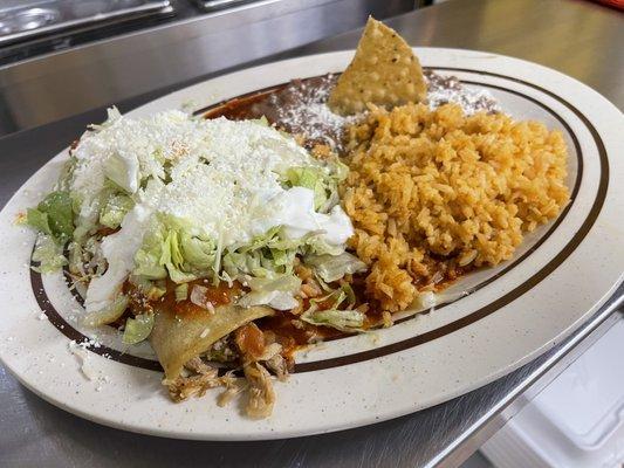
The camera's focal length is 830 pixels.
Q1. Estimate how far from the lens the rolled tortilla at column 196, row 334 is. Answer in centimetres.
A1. The depth of the rolled tortilla at column 196, row 334 is 33.5 centimeters.

